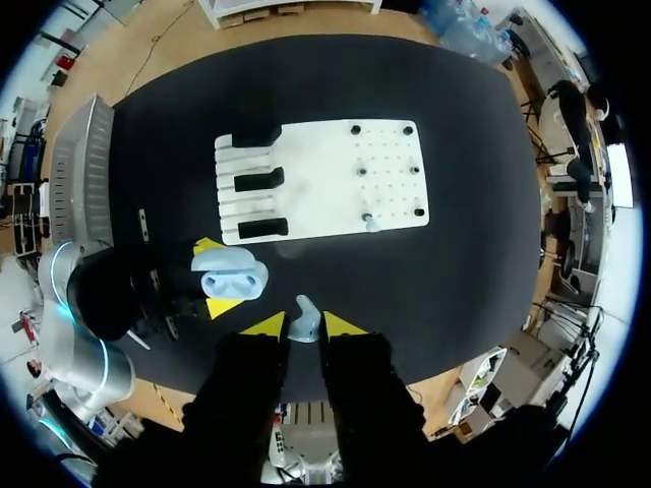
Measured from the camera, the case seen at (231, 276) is 14.4 centimetres away.
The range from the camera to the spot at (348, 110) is 26.7 centimetres.
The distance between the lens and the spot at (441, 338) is 31.7 centimetres.
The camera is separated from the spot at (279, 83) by 26.0 centimetres.
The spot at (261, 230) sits 26.1 centimetres from the camera.
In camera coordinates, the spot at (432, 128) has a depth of 27.0 centimetres.
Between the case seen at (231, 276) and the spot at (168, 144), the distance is 27.9 centimetres.
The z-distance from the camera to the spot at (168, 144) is 26.8 centimetres.
